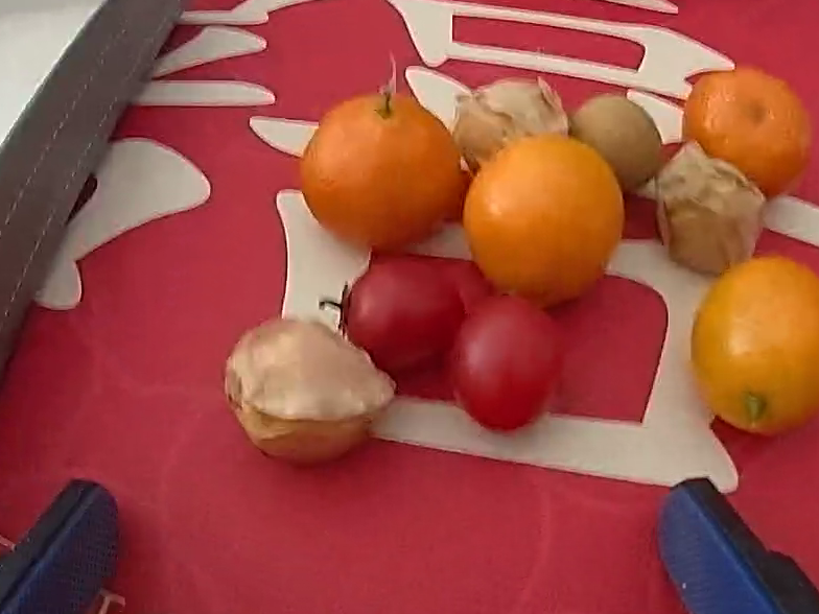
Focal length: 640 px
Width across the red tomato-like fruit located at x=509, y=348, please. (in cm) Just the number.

2.0

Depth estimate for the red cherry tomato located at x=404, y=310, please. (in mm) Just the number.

119

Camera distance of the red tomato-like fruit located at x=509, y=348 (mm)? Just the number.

111

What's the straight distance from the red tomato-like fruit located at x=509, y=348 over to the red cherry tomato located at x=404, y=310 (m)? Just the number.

0.021

